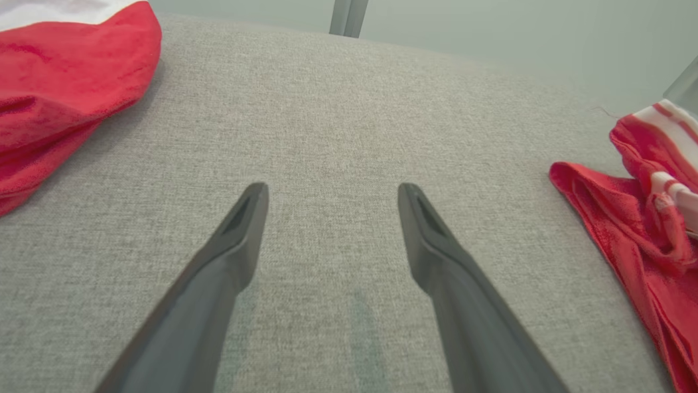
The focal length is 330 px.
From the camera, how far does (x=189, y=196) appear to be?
150 mm

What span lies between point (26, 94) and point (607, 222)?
0.298 m

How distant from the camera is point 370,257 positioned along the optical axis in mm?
154

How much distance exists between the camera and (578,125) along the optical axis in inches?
12.01

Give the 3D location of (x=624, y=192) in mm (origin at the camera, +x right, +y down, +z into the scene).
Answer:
(163, -2, 201)

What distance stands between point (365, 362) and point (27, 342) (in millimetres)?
118

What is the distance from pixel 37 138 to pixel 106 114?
0.104 feet

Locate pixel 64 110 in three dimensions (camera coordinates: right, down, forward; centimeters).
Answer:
(-12.1, -3.6, 12.3)

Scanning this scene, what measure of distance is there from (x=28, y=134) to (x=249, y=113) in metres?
0.111

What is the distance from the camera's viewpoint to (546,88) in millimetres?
366

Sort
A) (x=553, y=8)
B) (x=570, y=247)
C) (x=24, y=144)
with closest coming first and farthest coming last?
1. (x=24, y=144)
2. (x=570, y=247)
3. (x=553, y=8)

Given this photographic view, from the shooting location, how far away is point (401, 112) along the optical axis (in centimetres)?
24.4

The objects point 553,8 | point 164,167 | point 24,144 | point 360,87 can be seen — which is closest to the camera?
point 24,144

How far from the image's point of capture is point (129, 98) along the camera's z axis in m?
0.156

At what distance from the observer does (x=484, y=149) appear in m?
0.234

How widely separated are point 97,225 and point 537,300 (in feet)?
0.664

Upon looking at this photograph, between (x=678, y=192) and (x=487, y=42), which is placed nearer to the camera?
(x=678, y=192)

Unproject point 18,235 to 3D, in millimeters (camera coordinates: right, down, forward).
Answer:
(-134, 16, 118)

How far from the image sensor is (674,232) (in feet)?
0.569

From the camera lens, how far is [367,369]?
126 millimetres

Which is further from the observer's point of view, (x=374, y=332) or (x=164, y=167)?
(x=164, y=167)

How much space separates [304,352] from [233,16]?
0.640 m
